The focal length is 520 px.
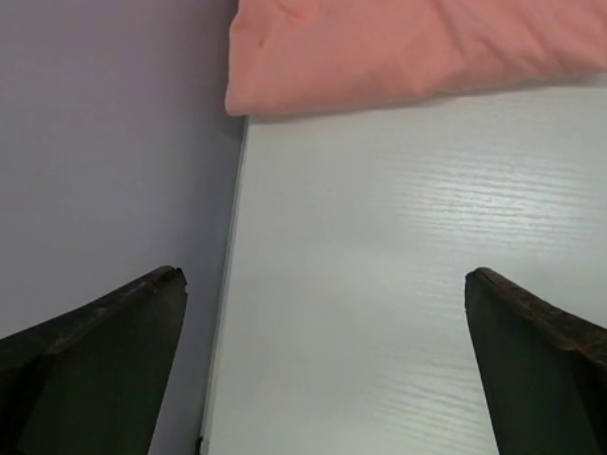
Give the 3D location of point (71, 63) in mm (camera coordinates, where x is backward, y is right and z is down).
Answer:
(-262, -114, -81)

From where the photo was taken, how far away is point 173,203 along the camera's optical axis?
0.343m

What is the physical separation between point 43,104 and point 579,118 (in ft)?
0.914

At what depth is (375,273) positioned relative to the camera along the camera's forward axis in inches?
12.57

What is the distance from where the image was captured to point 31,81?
246 millimetres

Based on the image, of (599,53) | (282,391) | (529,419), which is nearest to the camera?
(529,419)

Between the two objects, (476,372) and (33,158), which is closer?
(33,158)

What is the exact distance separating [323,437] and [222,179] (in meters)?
0.190

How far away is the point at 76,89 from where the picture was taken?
0.878ft

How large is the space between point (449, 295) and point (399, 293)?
30mm

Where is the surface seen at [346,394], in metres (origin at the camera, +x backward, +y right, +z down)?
(-0.322, 0.027, 0.104)

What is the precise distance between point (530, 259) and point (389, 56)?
13.9cm

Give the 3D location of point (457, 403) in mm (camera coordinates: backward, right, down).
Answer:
(-296, 89, 102)

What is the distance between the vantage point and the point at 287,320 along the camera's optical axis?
34.1cm

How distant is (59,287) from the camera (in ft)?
0.906

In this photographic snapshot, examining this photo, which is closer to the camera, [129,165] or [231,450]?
[129,165]

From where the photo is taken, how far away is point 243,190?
0.359m

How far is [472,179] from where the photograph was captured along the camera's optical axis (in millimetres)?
300

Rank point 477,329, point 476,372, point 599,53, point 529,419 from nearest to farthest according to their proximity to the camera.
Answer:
point 529,419
point 477,329
point 599,53
point 476,372

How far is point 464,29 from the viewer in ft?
0.877

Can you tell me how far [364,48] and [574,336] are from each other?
23.8 centimetres

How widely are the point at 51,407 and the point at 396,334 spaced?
0.248 metres

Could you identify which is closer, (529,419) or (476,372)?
(529,419)
